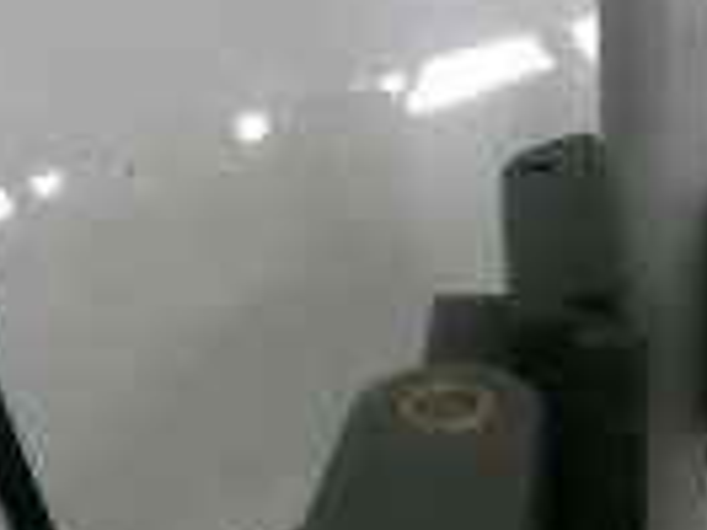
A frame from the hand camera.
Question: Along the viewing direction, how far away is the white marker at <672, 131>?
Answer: I'd say 0.100m.

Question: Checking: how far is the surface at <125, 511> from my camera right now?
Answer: I'd estimate 0.111m.

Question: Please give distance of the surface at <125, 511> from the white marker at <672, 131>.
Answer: The distance is about 0.060m.

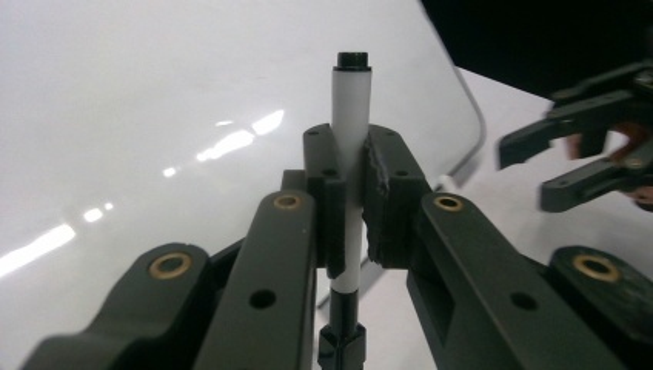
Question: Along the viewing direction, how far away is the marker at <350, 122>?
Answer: I'd say 0.102m.

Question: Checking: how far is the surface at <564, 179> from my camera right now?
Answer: I'd estimate 0.192m.

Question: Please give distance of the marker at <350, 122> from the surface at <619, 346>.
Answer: The distance is about 0.077m.

